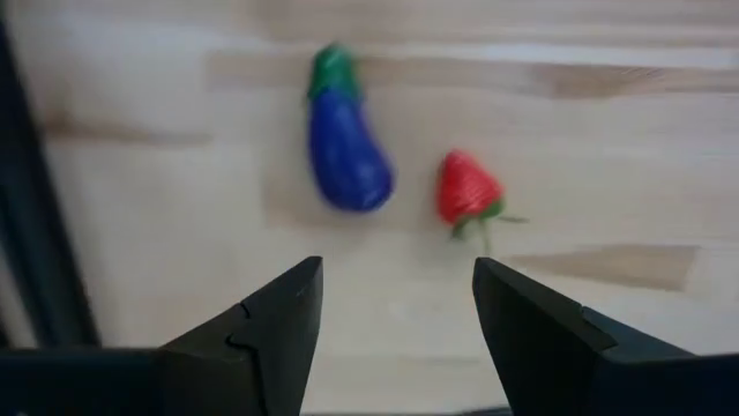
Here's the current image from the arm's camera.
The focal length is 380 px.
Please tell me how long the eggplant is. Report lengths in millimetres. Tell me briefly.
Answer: In real life, the eggplant is about 69 mm long.
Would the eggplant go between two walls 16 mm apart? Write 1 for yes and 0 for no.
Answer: 0
